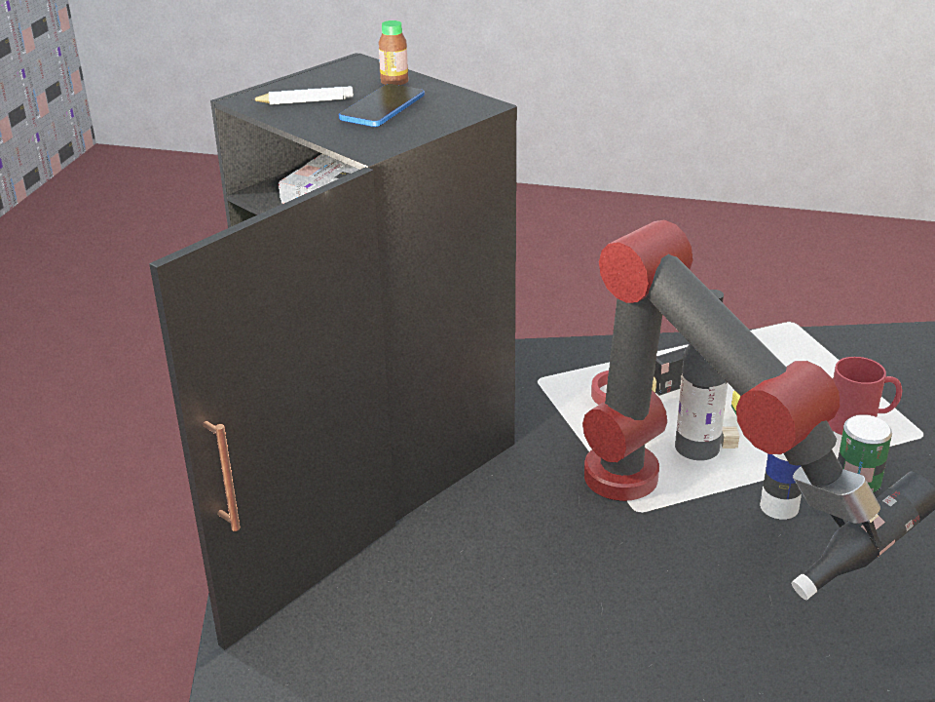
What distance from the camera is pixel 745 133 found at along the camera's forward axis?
4.307 m

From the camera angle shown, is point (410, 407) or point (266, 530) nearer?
point (266, 530)

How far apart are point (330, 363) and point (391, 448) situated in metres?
0.241

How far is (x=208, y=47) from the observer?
4664mm

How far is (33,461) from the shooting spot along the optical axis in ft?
10.500

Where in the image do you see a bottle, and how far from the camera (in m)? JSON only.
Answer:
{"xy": [392, 54], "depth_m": 1.779}

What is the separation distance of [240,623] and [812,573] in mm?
788

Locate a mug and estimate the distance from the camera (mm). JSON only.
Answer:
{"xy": [860, 390], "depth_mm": 2002}

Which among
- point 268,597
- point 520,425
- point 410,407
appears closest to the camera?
point 268,597

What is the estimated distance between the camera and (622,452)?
1.861 meters

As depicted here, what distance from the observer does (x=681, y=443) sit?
79.12 inches

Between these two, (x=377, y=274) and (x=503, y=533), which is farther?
(x=503, y=533)

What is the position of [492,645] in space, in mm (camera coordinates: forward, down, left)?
(1665, 411, -35)

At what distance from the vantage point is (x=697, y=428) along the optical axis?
1973 millimetres

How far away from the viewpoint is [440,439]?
1.893 m

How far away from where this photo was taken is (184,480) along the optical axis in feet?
10.248

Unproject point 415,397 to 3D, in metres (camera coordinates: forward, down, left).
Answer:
(1.806, 0.070, 0.079)

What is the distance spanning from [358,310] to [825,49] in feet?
9.766

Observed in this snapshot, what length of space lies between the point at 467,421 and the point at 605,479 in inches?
9.46
